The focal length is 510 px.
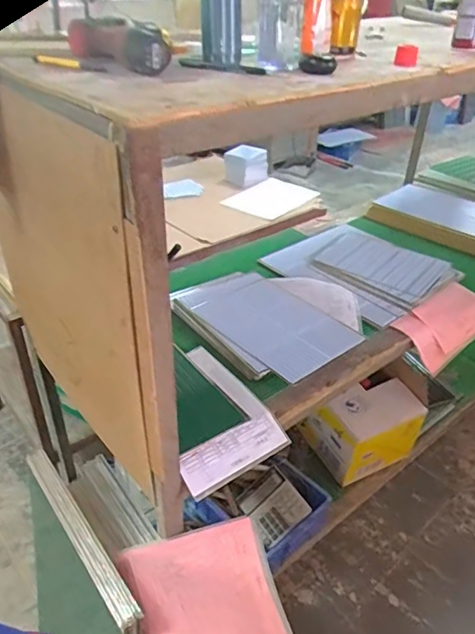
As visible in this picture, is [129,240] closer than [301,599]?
Yes

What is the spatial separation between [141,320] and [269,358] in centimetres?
57.2

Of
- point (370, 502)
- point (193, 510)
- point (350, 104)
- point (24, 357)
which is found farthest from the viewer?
point (370, 502)

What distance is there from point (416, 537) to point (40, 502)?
1225mm

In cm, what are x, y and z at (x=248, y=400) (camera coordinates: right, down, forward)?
(2.2, 17.1, 103.8)

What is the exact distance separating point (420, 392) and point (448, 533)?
1.521 ft

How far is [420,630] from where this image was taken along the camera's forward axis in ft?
4.473

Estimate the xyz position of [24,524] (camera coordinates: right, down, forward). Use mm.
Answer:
(-691, 673, 1649)

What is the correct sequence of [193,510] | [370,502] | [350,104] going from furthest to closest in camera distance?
[370,502], [193,510], [350,104]

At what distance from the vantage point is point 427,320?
4.287ft

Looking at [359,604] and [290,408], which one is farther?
[359,604]

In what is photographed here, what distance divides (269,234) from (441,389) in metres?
0.854

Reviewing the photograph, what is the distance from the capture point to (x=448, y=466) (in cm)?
181.9

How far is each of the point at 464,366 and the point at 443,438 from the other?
359 millimetres

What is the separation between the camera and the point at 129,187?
1.780 feet

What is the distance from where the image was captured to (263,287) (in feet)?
4.345

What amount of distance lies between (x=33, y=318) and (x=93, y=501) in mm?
425

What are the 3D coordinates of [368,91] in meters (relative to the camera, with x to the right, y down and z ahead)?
(0.183, -0.316, 0.714)

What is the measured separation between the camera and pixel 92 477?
102.8 centimetres

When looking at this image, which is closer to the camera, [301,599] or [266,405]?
[266,405]

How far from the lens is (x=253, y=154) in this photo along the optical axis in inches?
74.90

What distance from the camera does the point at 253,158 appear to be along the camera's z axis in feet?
6.292

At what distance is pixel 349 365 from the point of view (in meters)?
1.154
